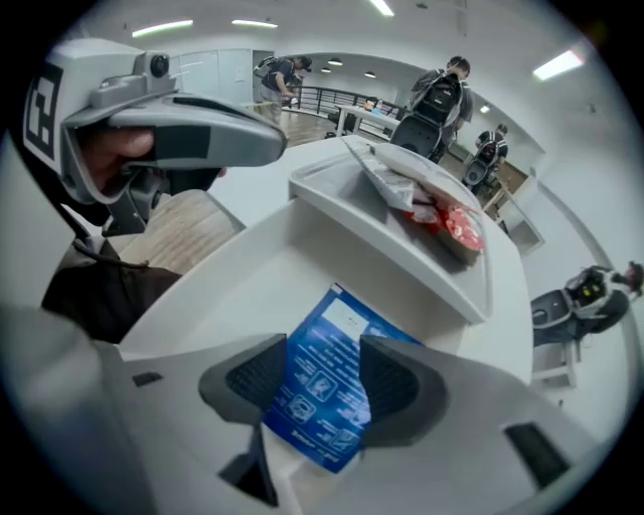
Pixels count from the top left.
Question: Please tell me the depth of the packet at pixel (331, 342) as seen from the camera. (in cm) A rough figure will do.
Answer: 11 centimetres

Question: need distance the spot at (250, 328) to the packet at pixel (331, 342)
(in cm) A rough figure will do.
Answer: 7 centimetres

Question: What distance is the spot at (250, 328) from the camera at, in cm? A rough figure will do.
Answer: 11 centimetres

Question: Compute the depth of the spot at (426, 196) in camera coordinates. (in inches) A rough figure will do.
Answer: 5 inches

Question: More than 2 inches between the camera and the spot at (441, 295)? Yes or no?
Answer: yes

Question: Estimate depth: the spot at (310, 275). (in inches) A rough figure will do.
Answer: 6 inches

